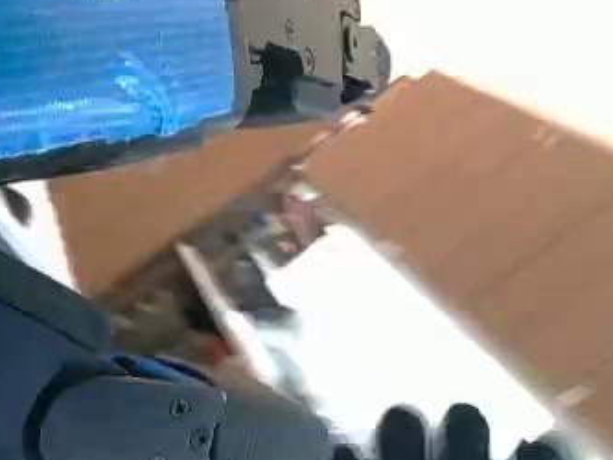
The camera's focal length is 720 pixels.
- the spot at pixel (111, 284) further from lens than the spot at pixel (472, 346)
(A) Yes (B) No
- A
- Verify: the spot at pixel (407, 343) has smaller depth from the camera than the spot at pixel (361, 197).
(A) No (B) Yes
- B
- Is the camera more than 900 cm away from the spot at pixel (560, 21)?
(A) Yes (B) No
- B
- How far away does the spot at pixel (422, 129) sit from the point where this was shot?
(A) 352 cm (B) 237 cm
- A
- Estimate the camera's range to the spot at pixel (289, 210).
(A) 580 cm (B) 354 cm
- B
